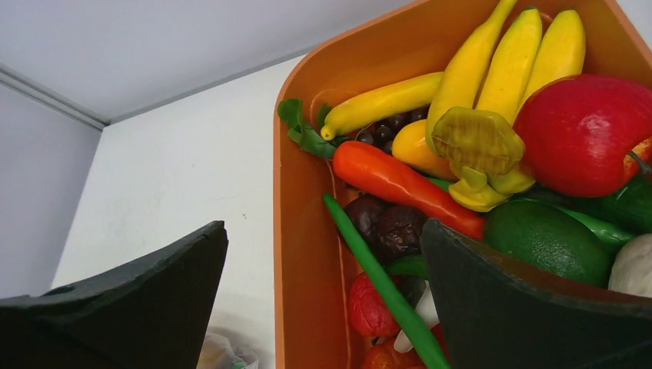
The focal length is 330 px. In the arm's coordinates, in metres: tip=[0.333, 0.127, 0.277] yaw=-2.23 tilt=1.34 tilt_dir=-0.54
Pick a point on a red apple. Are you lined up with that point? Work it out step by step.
Red apple: pixel (584, 131)
Where the gripper would land if lowered vertically: (408, 278)
Error right in the image ≈ 0.127 m
Error up in the image ≈ 0.064 m
Image right, in the arm's axes = (cos(yaw), sin(yaw)) = (cos(-2.23), sin(-2.23)) = (-0.612, -0.790)
Image up, in the arm's axes = (-sin(yaw), cos(yaw)) = (0.790, -0.612)
Move = error right · image right + error up · image up = 0.127 · (-0.612, -0.790) + 0.064 · (0.790, -0.612) = (-0.027, -0.139) m
New position = tip + move = (0.333, 0.127) + (-0.027, -0.139) = (0.306, -0.012) m
Length of the move = √((-0.027)² + (-0.139)²) = 0.142 m
Lined up (within 0.02 m)? 0.142 ≥ 0.02, so no
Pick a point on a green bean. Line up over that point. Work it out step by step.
Green bean: pixel (377, 268)
Where the gripper would land if lowered vertically: (408, 278)
Error right in the image ≈ -0.024 m
Error up in the image ≈ 0.010 m
Image right, in the arm's axes = (cos(yaw), sin(yaw)) = (cos(-2.23), sin(-2.23)) = (-0.612, -0.790)
Image up, in the arm's axes = (-sin(yaw), cos(yaw)) = (0.790, -0.612)
Move = error right · image right + error up · image up = -0.024 · (-0.612, -0.790) + 0.010 · (0.790, -0.612) = (0.023, 0.013) m
New position = tip + move = (0.333, 0.127) + (0.023, 0.013) = (0.356, 0.140) m
Length of the move = √(0.023² + 0.013²) = 0.026 m
Lined up to begin with (within 0.02 m)? 0.026 ≥ 0.02, so no
